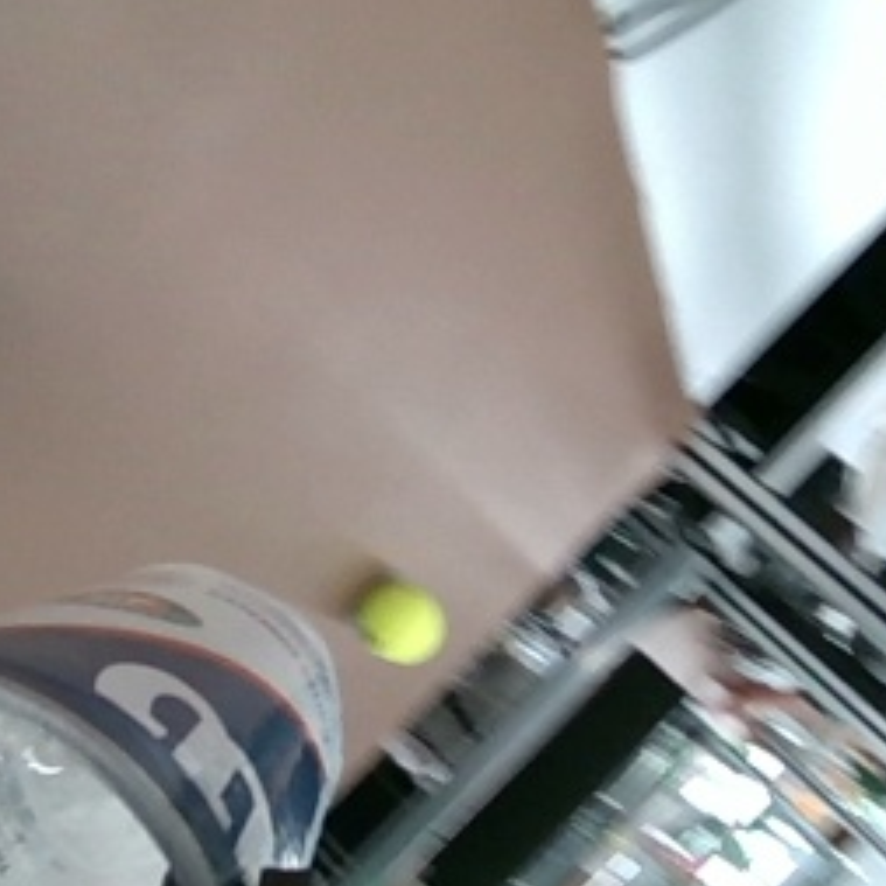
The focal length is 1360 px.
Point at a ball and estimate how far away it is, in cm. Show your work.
Position in the image: (397, 614)
Opposite edges: (369, 590), (433, 654)
Size in the image = sqrt((433 - 369)^2 + (654 - 590)^2) = 91 px
True size ≈ 8.2 cm
Distance from the camera = focal length * true size / size in the image = 1360 * 8.2 / 91 = 122.5 cm
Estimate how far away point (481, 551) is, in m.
1.305
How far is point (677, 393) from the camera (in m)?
1.389
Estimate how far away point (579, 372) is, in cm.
115.6
